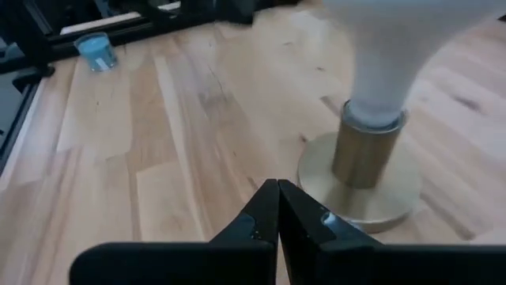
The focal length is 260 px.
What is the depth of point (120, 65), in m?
0.426
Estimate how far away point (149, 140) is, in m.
0.286
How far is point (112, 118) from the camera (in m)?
0.323
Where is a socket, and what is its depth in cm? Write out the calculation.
Location: (368, 150)
Edges: (337, 141), (391, 152)
Apparent size = sqrt((391 - 337)^2 + (152 - 141)^2) = 55 px
Actual size ≈ 3.6 cm
Distance from the camera = focal length * actual size / apparent size = 260 * 3.6 / 55 = 17.0 cm
